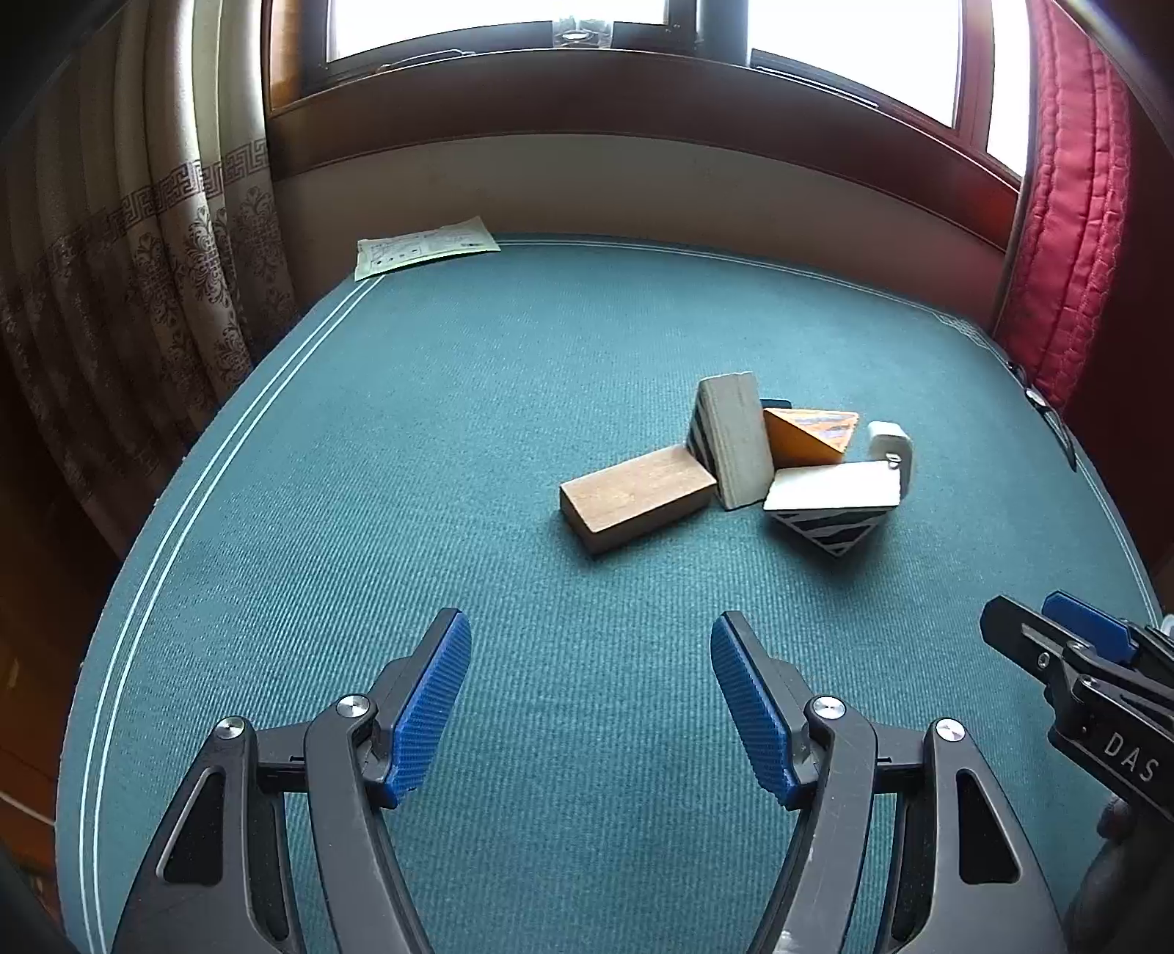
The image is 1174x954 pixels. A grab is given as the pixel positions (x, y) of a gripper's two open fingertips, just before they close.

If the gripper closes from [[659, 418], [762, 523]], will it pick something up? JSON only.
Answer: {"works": false, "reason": "misses"}

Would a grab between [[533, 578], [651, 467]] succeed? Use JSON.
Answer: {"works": false, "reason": "finger_hits_object"}

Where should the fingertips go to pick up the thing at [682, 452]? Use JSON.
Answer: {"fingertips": [[608, 462], [671, 545]]}

